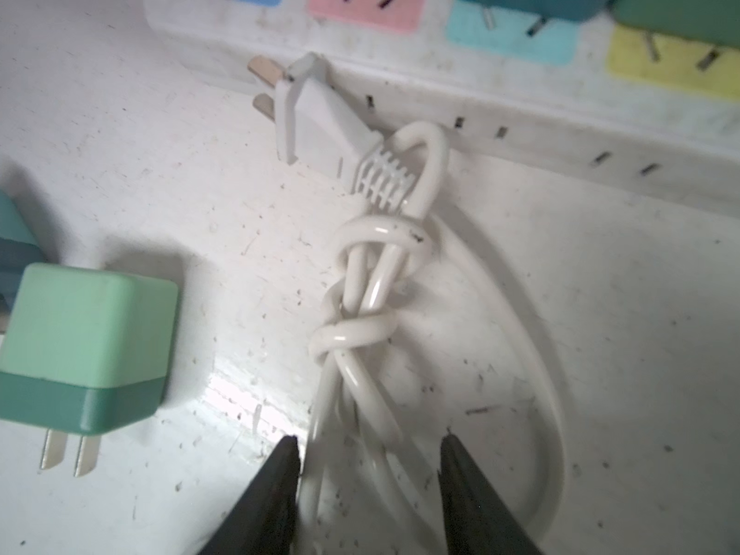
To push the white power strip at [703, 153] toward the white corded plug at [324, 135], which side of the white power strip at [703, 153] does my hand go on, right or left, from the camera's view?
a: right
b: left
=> a
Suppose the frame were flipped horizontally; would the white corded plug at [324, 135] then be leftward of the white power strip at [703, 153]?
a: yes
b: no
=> b
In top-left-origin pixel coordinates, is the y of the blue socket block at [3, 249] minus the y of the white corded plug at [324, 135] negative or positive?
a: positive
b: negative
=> a
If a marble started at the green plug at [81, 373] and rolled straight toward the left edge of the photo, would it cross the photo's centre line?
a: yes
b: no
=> b
